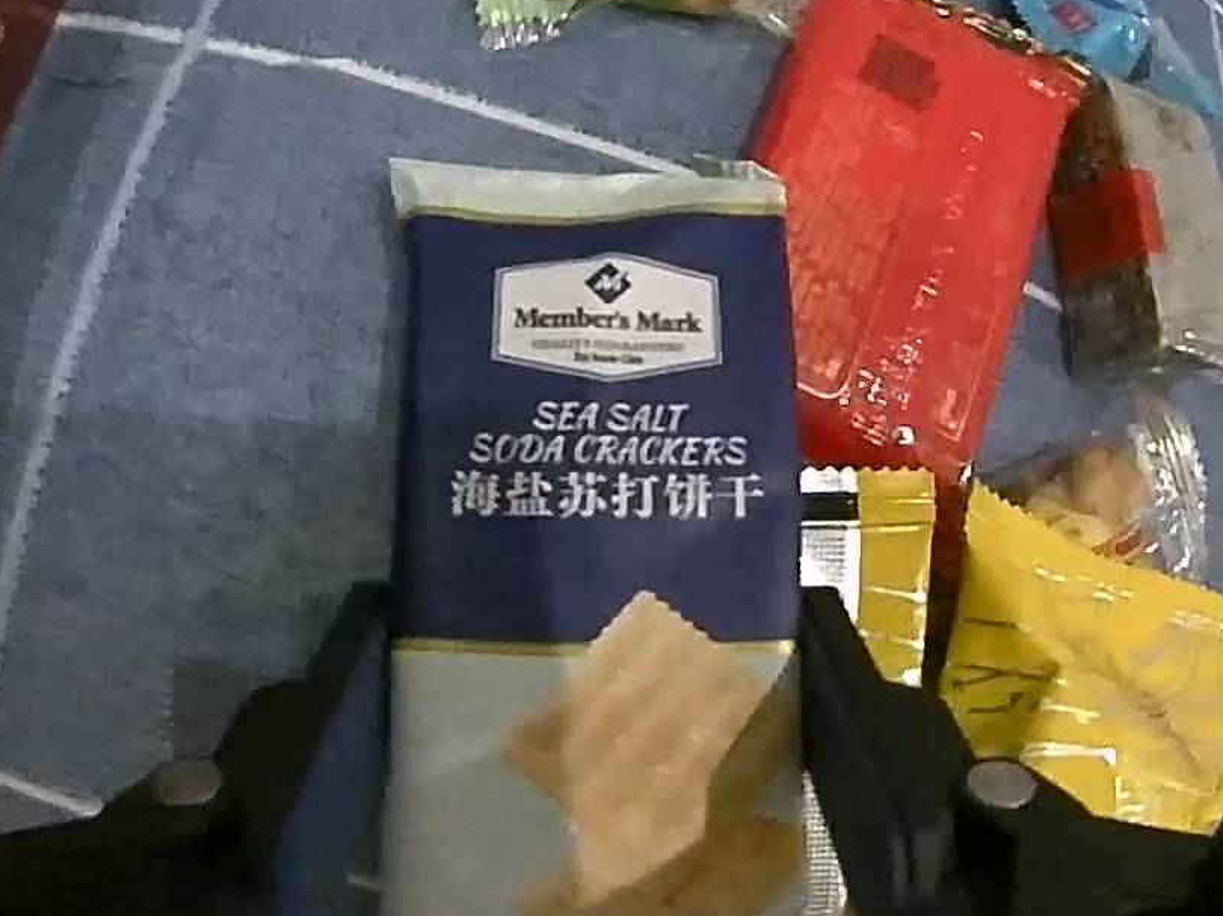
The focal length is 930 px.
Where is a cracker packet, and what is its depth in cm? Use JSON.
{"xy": [595, 842], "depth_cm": 10.0}
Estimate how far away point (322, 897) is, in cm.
7.5
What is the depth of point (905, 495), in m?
0.13
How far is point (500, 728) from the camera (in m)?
0.10
